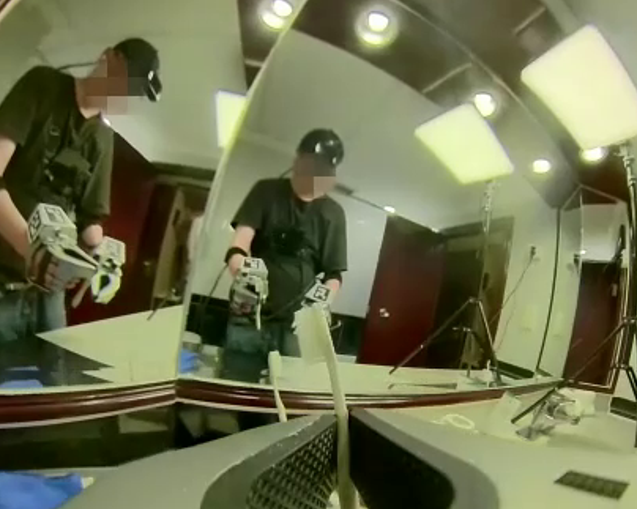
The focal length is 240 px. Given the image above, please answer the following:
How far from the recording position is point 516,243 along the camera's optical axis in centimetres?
142.5

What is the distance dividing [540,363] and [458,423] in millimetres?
1292

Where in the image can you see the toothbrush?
(342,494)

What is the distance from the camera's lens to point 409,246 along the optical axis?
209.1 cm

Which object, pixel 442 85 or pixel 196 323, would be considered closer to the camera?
pixel 442 85

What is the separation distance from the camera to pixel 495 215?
166.5cm

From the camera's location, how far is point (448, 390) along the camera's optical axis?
0.473 m

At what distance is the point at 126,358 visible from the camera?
0.245 m

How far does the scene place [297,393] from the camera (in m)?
0.349

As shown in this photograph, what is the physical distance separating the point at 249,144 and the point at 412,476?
2.066 meters

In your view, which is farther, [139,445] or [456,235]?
[456,235]

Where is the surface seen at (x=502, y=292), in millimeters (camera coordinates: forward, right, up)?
(1435, 1341, -239)

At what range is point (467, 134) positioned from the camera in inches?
33.07

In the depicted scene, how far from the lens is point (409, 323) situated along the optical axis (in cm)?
198.8

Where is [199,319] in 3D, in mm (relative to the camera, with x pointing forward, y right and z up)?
(1593, -866, -444)

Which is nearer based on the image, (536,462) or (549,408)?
(536,462)

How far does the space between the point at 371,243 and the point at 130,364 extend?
1.977 meters

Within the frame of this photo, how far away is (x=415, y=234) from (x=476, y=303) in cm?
131.2
